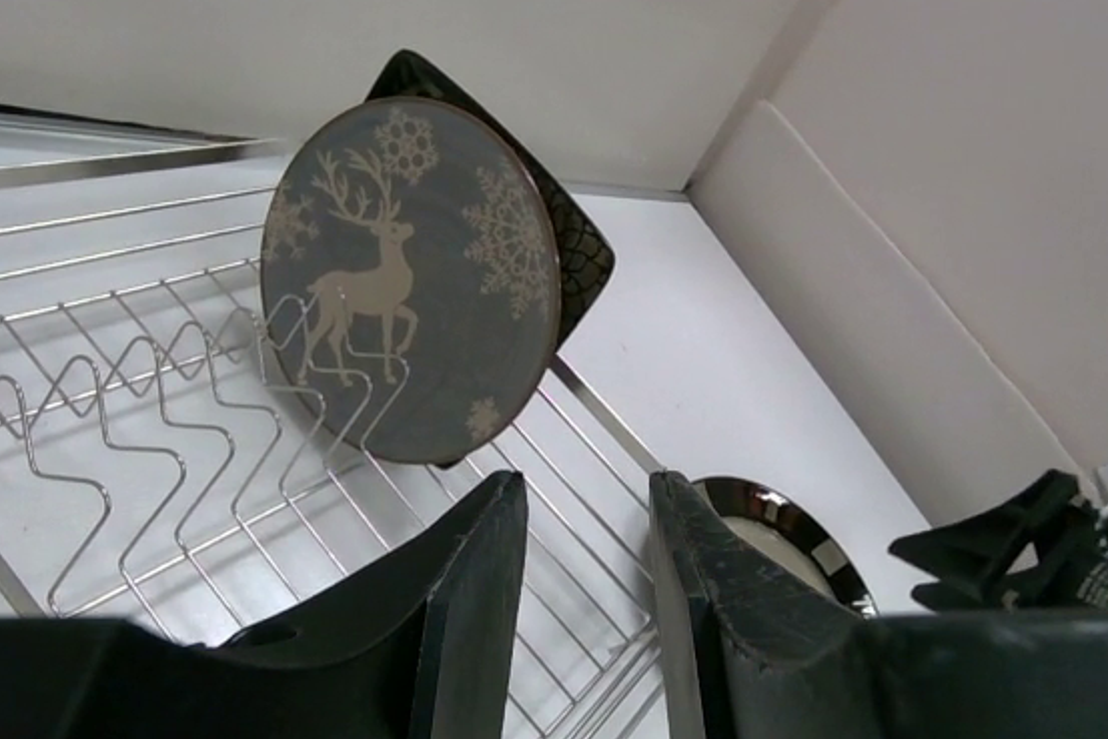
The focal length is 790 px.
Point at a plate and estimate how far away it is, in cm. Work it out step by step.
Pixel: (411, 267)
Opposite edges: (409, 99), (409, 461)
Apparent size = 461 − 99 = 362 px
Physical size ≈ 20.8 cm
Depth = focal length × physical size / apparent size = 790 × 20.8 / 362 = 45.4 cm
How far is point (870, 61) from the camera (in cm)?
85.5
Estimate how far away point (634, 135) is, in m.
0.91
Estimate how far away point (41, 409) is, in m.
0.42
